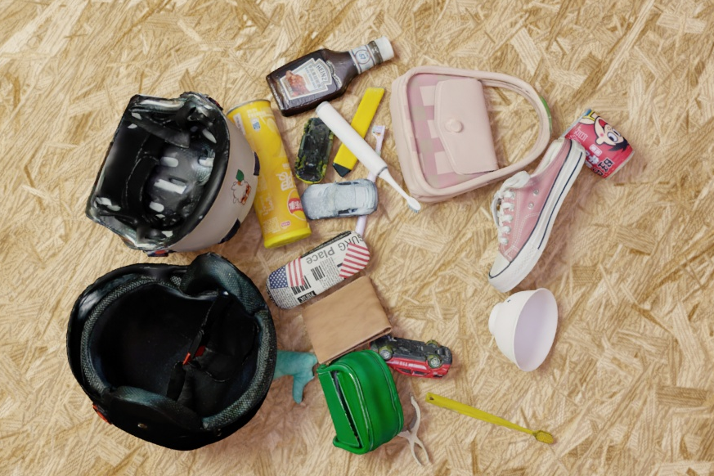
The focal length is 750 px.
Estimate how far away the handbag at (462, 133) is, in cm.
111.3
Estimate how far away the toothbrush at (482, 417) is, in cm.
107.8
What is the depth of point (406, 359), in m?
1.05
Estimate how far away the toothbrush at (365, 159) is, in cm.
110.2
